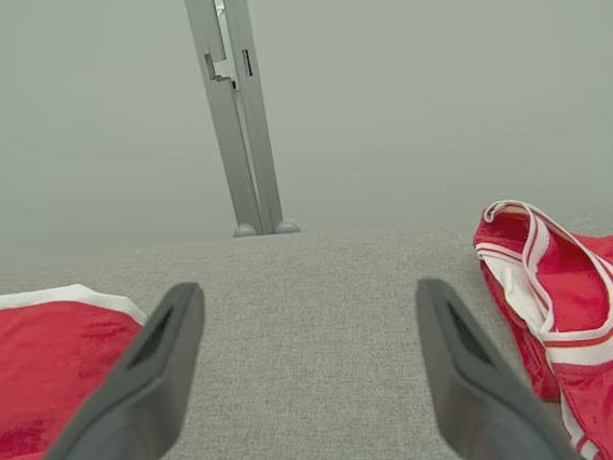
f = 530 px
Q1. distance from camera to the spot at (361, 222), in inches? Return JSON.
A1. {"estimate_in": 32.7}

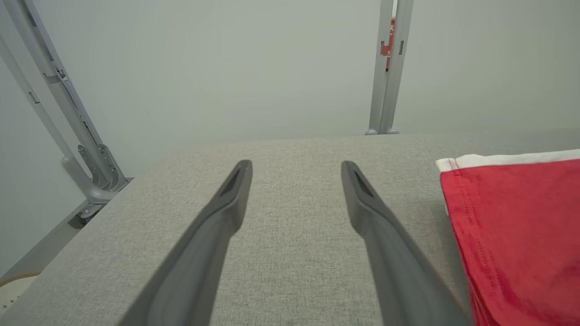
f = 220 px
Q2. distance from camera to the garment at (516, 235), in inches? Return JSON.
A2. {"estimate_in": 6.1}

